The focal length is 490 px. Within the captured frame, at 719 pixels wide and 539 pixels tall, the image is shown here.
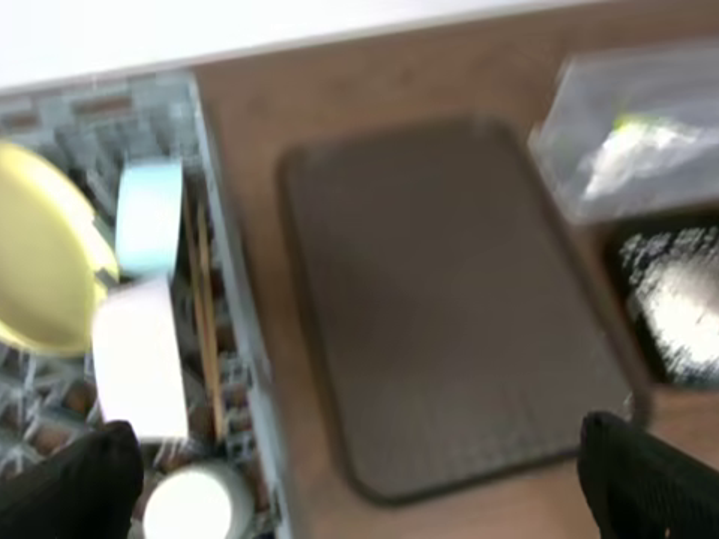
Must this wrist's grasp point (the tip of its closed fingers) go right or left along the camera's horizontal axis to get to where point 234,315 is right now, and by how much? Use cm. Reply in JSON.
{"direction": "left", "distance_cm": 10.0}

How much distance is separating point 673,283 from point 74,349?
0.576 m

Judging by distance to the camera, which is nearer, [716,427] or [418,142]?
[716,427]

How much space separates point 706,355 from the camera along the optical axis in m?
0.484

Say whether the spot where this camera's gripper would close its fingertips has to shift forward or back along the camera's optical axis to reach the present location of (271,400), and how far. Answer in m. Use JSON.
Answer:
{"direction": "forward", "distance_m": 0.326}

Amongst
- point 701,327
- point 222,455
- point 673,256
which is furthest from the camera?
point 673,256

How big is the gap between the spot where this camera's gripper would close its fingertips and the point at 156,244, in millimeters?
356

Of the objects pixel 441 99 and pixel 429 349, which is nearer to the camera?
pixel 429 349

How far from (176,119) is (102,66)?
17.8 cm

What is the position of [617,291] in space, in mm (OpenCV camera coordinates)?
(271, 23, 514)

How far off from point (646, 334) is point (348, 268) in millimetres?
309

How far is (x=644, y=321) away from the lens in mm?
500

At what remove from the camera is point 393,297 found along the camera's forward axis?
503 millimetres

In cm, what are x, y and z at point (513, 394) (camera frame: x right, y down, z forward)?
(14.5, 11.8, 46.3)

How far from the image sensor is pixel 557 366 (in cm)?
47.6

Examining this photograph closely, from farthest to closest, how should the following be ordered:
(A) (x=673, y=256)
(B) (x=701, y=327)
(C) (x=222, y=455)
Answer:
(A) (x=673, y=256)
(B) (x=701, y=327)
(C) (x=222, y=455)

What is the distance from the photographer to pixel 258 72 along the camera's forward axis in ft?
2.122

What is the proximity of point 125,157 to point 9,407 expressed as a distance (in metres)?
0.293

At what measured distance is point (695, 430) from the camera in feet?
1.487

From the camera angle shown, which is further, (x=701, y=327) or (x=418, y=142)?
(x=418, y=142)

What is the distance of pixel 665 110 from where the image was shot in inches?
24.03

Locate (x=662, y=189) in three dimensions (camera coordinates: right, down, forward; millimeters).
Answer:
(351, -93, 566)

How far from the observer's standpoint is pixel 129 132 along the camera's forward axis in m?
0.548

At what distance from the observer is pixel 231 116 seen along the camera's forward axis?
610 mm

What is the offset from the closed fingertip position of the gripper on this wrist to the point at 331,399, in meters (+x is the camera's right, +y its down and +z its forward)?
(-0.023, 0.087, 0.359)

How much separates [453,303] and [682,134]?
0.373 m

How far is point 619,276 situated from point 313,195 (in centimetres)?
34.4
